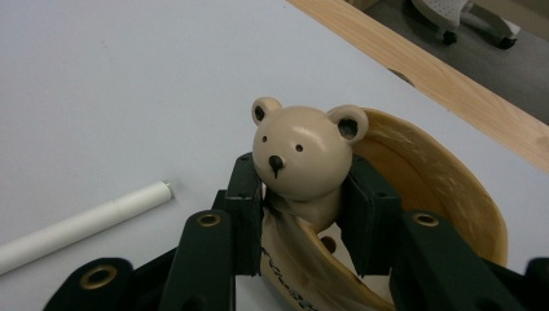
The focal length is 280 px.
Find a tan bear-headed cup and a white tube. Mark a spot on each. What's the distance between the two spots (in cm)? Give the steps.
Tan bear-headed cup: at (307, 140), depth ~ 7.2 cm
White tube: at (57, 236), depth ~ 13.4 cm
Difference across the image ~ 12.0 cm
Depth difference = 13.4 - 7.2 = 6.2 cm
Straight-line distance = sqrt(difference across the image**2 + depth difference**2) = sqrt(12.0**2 + 6.2**2) = 13.5 cm
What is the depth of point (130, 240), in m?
0.15
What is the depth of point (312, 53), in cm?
25.3
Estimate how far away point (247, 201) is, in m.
0.07
